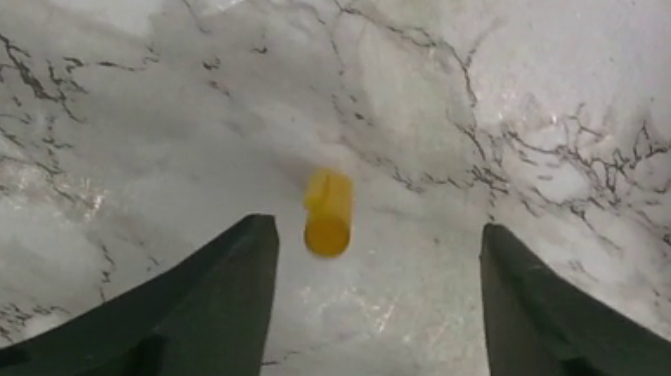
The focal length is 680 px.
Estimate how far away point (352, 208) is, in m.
0.20
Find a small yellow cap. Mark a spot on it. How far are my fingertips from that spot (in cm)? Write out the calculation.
Where the fingertips would meet: pixel (370, 241), depth: about 14.9 cm
Small yellow cap: pixel (328, 212), depth: about 17.7 cm
Forward = object depth - fingertip depth = 17.7 - 14.9 = 2.8 cm
Right of the fingertips: about -1.2 cm
Down from the fingertips: about -0.4 cm
Straight-line distance = sqrt(forward^2 + right^2 + down^2) = sqrt(2.8^2 + (-1.2)^2 + (-0.4)^2) = 3.1 cm
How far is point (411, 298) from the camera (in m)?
0.21
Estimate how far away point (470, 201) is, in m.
0.21
